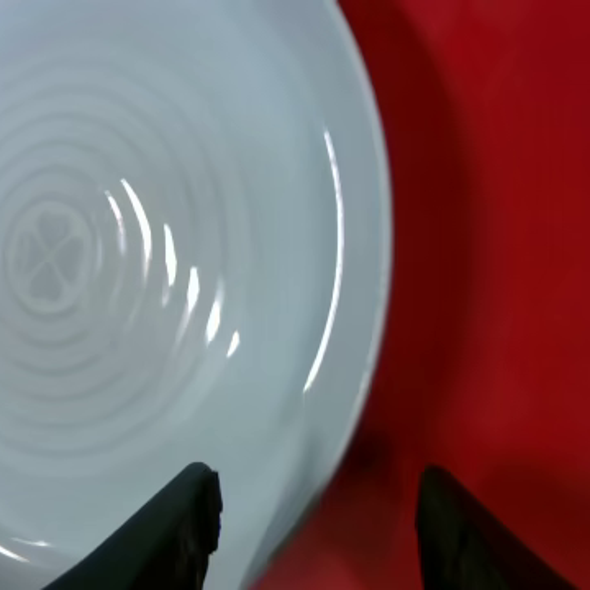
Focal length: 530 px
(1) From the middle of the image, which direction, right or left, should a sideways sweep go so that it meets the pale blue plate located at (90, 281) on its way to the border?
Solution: left
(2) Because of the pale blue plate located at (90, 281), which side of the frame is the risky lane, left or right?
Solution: left
